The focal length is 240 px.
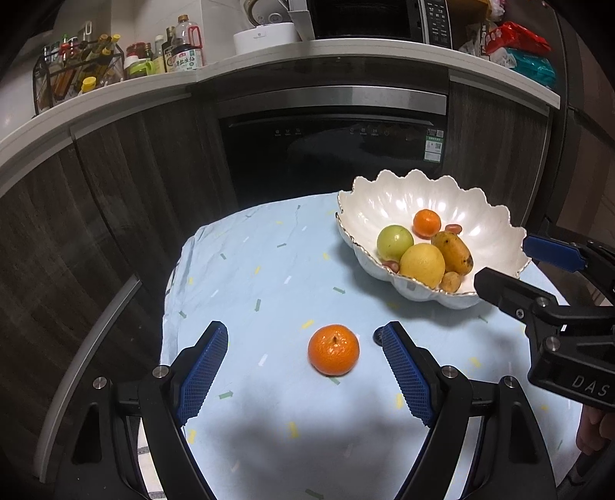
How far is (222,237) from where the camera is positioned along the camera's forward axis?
1.243 feet

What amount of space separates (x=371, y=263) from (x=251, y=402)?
0.573 ft

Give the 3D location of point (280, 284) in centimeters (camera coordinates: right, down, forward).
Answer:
(-3.1, 2.9, 29.2)

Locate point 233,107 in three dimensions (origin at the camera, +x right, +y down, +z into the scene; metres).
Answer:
(-0.186, -0.404, 0.507)

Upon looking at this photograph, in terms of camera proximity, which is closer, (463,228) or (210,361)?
(210,361)

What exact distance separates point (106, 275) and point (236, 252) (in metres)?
0.287

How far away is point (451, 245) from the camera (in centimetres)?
24.5

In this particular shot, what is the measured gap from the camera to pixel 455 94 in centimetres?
34.9

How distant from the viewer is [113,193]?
0.332m

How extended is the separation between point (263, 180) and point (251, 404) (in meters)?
0.594

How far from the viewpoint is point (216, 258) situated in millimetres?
337

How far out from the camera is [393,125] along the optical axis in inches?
17.88

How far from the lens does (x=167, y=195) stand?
482 mm

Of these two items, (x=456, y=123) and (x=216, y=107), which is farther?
(x=216, y=107)

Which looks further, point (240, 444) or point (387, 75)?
point (387, 75)

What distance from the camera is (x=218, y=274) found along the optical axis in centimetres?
31.2

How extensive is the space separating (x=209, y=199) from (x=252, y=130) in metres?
0.238

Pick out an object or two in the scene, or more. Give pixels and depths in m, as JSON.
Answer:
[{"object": "pale blue tablecloth", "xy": [246, 277], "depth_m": 0.305}, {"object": "loose tangerine", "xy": [333, 354], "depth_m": 0.186}]
